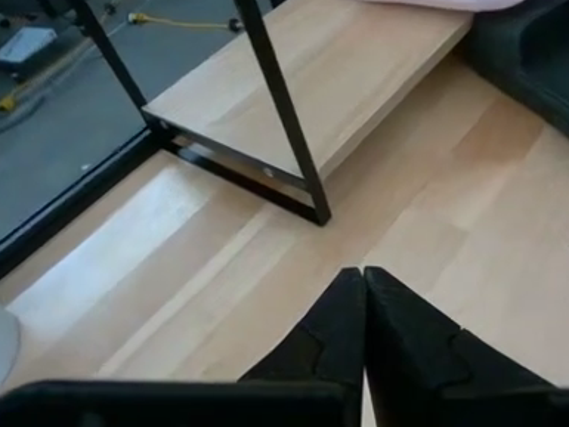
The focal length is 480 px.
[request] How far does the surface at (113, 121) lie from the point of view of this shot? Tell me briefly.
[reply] Around 2319 mm.
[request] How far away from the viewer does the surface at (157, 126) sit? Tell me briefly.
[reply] I'd say 427 mm.
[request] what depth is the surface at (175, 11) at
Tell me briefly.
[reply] 3023 mm from the camera.
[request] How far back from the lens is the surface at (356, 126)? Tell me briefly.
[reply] The camera is 324 mm from the surface at (356, 126).
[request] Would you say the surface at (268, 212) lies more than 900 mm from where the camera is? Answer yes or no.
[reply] no
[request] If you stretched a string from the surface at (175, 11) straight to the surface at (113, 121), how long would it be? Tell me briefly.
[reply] 1098 mm
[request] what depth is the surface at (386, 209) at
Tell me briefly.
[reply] It's about 328 mm away.
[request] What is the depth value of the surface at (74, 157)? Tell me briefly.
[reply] 2194 mm.
